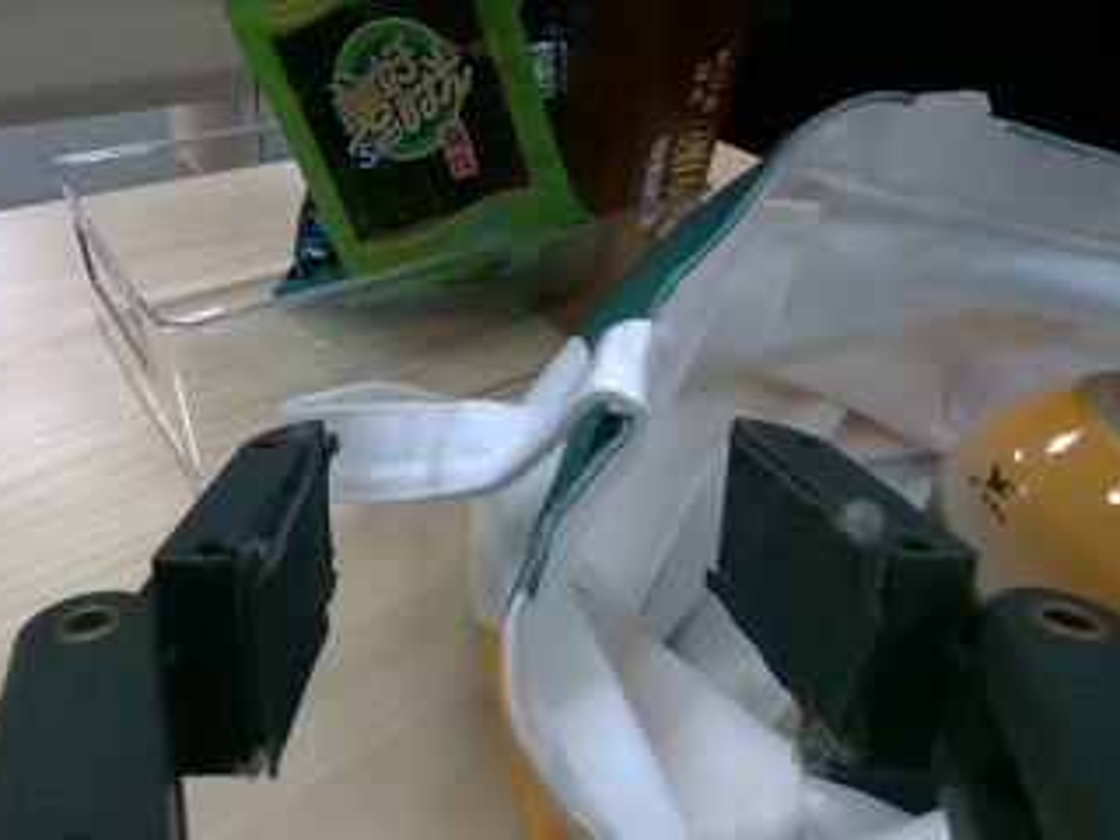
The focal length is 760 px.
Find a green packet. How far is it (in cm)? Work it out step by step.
Pixel: (393, 78)
Endpoints: (295, 152), (534, 71)
Size in the image = √((534 − 295)² + (152 − 71)²) = 252 px
Actual size ≈ 9.9 cm
Depth = focal length × actual size ÷ size in the image = 760 × 9.9 ÷ 252 = 29.9 cm
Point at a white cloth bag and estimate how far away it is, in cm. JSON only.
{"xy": [939, 260], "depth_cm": 26.4}
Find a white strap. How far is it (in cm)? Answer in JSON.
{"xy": [428, 446], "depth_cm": 17.0}
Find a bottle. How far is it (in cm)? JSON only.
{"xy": [1072, 481], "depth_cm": 12.6}
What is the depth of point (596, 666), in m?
0.17
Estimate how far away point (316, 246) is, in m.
0.37
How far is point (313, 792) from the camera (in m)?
0.20
